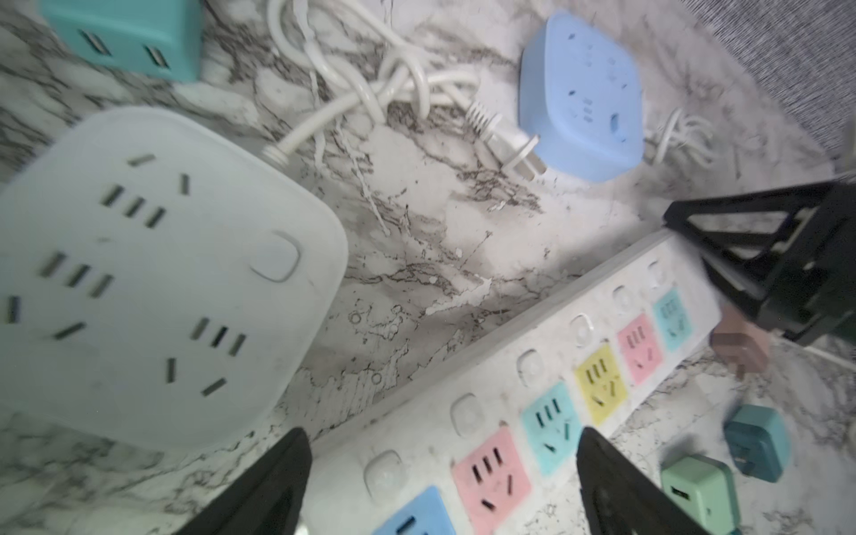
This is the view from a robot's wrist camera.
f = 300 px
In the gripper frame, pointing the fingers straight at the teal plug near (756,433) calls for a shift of 265 millimeters to the right and 136 millimeters down.
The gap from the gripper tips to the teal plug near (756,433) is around 315 millimeters.
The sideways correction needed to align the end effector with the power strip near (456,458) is 7 millimeters to the right.
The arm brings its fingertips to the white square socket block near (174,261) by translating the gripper 87 millimeters to the left, 47 millimeters up and 27 millimeters forward.
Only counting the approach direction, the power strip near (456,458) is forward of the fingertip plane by 15 millimeters.
